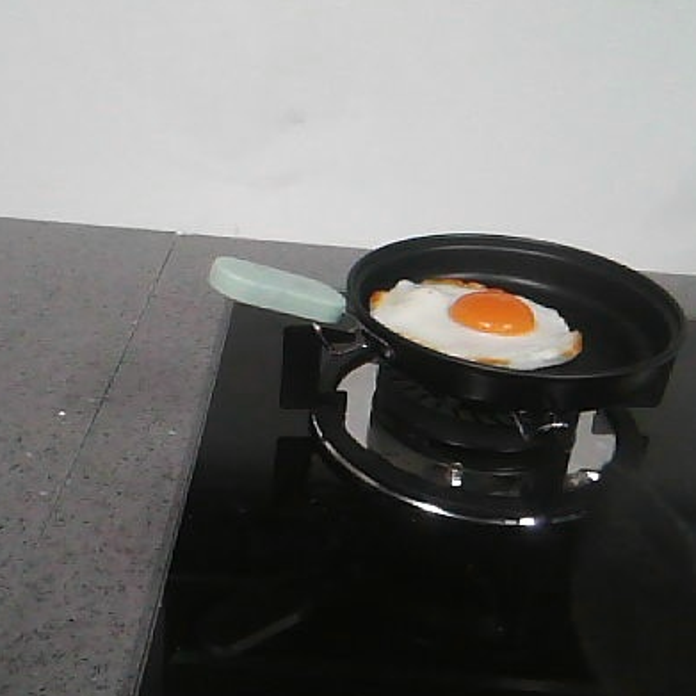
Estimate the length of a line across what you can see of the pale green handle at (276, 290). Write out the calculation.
Real span ≈ 6.4 cm
Edge pixels: (209, 273), (345, 308)
Span in the image = √((345 − 209)² + (308 − 273)²) = 140 px
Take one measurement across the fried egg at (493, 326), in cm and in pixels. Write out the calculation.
Real span ≈ 10.8 cm
Edge pixels: (373, 296), (580, 348)
Span in the image = √((580 − 373)² + (348 − 296)²) = 213 px
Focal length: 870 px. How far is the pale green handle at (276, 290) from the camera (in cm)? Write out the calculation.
Distance from the camera = focal length × real span / span in the image = 870 × 6.4 / 140 = 39.8 cm
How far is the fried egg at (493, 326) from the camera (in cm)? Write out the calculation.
Distance from the camera = focal length × real span / span in the image = 870 × 10.8 / 213 = 44.1 cm
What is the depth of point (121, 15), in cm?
64.4
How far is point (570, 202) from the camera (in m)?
0.707
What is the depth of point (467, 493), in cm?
41.7
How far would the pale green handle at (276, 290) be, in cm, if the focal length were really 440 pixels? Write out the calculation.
Distance from the camera = focal length × real span / span in the image = 440 × 6.4 / 140 = 20.1 cm
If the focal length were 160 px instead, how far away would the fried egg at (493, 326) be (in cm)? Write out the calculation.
Distance from the camera = focal length × real span / span in the image = 160 × 10.8 / 213 = 8.1 cm
